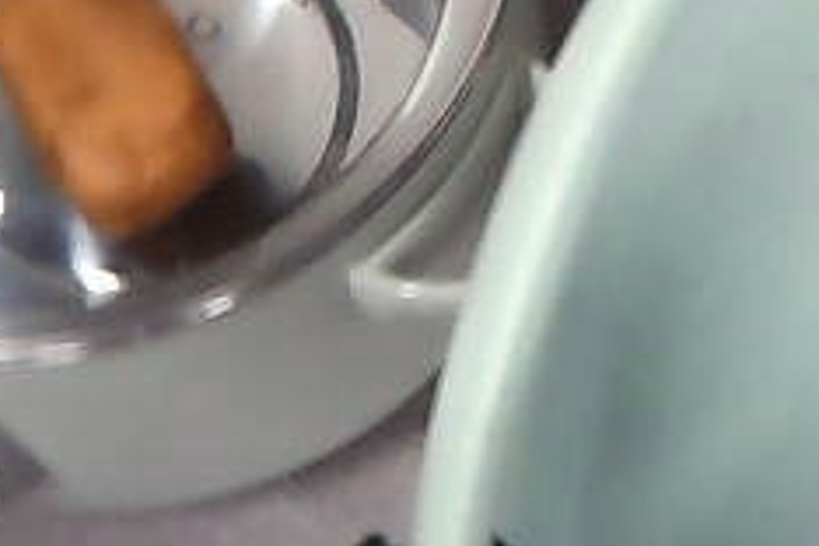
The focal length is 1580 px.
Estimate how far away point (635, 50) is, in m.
0.098
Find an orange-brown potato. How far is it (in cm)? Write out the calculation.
Pixel: (120, 110)
Endpoints: (29, 131), (187, 48)
Span in the image = sqrt((187 - 29)**2 + (131 - 48)**2) = 178 px
True span ~ 4.7 cm
Distance = focal length * true span / span in the image = 1580 * 4.7 / 178 = 41.7 cm
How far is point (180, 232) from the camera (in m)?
0.438
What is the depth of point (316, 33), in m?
0.493
